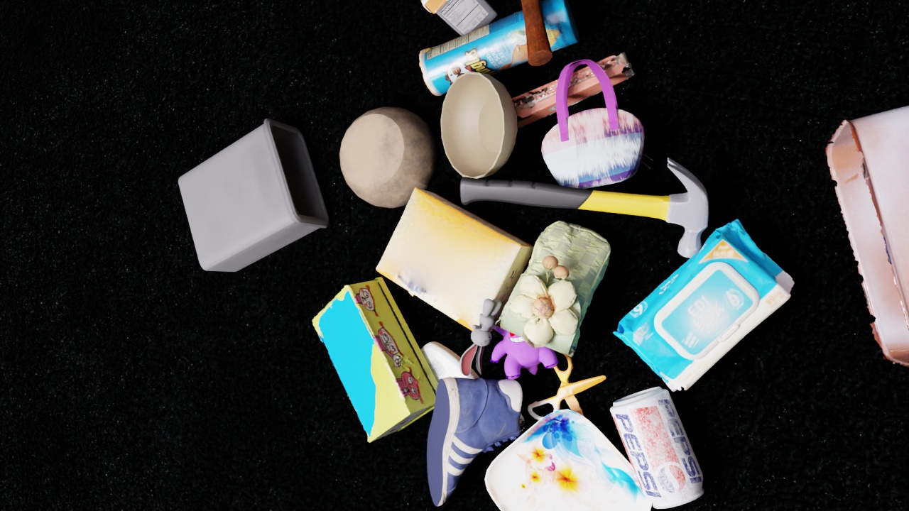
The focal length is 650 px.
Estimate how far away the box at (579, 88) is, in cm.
92.8
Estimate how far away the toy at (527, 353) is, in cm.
92.5
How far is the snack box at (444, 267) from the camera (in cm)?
96.7
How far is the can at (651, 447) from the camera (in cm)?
83.3
